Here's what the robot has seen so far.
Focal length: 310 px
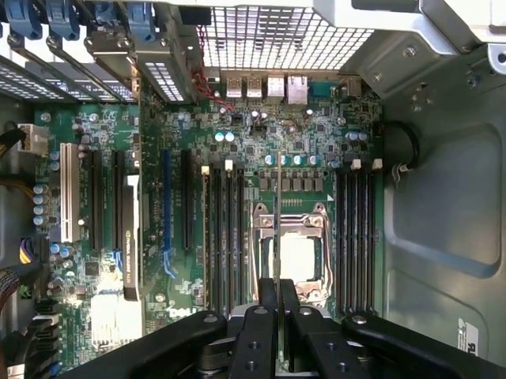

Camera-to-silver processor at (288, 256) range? Roughly 0.286 meters from the viewpoint.
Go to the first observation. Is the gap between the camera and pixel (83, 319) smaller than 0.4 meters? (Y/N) Y
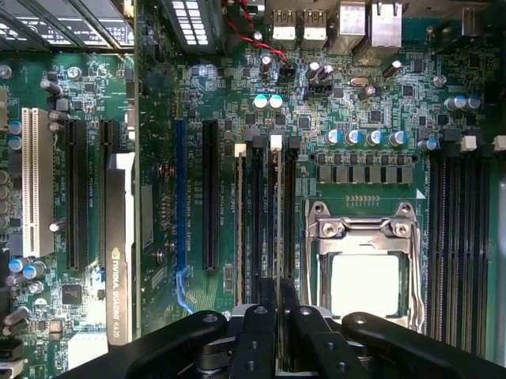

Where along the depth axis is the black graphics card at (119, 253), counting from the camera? 0.124 meters from the camera.
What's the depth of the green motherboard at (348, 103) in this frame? It's roughly 0.195 meters from the lens.
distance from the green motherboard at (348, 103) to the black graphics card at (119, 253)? About 0.156 meters apart.
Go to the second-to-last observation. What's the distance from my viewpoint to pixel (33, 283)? Roughly 0.254 meters.
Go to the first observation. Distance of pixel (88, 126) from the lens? Close to 0.280 meters.
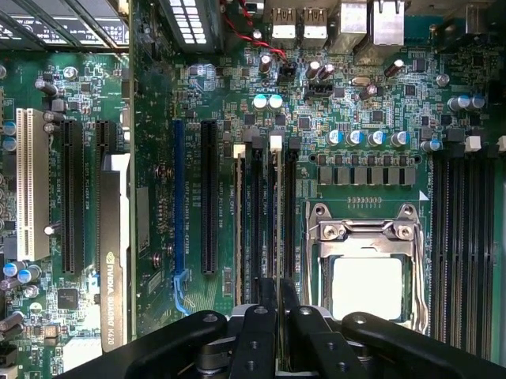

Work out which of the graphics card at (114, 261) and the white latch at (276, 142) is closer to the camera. The nearer one is the graphics card.
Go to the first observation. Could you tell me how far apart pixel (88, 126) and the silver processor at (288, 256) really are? Approximately 0.218 meters.
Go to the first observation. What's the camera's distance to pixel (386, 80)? I'd estimate 0.224 meters.
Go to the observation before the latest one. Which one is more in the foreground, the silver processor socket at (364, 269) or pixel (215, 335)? The closer one is pixel (215, 335).
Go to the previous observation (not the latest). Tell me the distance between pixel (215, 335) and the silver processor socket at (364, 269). Around 0.124 meters, point to point.
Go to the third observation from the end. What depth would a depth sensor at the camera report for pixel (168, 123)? That's 0.285 meters.
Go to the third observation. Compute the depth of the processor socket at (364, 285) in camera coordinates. That's 0.187 meters.
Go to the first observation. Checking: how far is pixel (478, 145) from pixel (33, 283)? Close to 0.336 meters.
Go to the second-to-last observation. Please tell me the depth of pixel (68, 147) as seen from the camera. Pixel (68, 147) sits about 0.180 meters away.
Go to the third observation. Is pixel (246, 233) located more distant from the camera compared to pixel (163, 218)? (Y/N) Y
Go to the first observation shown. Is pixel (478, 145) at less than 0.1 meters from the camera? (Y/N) N
